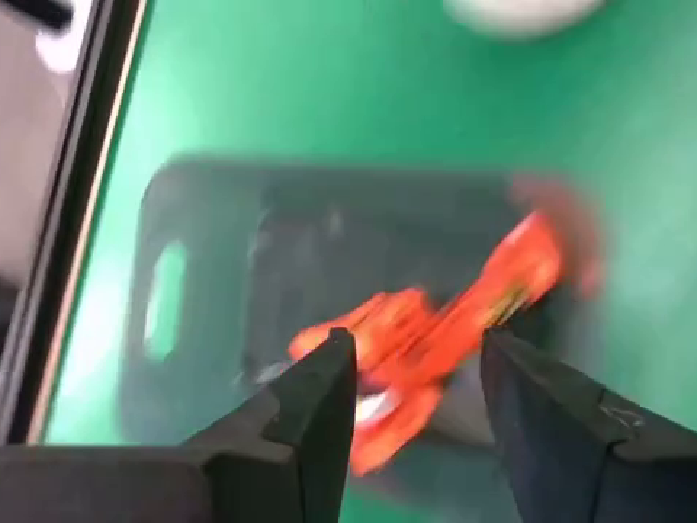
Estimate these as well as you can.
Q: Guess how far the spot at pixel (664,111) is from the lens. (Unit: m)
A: 0.214
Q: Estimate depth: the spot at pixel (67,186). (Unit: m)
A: 0.341
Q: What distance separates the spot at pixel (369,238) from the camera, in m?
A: 0.266
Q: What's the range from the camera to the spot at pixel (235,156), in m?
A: 0.303
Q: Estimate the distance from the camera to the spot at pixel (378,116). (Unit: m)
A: 0.269
